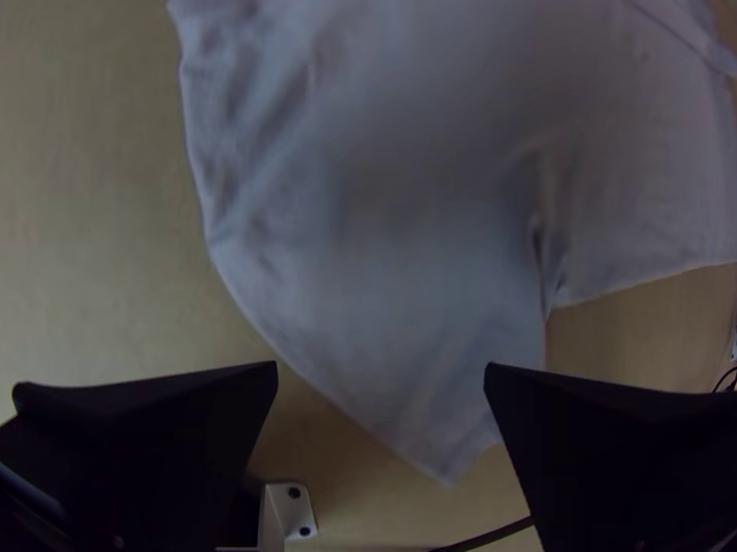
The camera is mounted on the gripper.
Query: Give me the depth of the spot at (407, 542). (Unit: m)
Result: 0.206 metres.
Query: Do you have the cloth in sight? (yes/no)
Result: Yes.
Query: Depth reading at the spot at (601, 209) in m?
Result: 0.199 metres.
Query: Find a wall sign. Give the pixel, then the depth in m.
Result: Not in the image.
